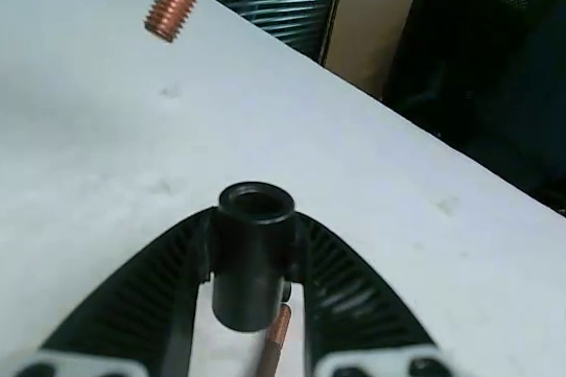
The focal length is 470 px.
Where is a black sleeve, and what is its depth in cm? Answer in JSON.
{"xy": [254, 257], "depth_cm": 12.3}
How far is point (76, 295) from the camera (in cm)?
24.0
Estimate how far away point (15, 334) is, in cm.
21.8
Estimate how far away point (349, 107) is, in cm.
47.7
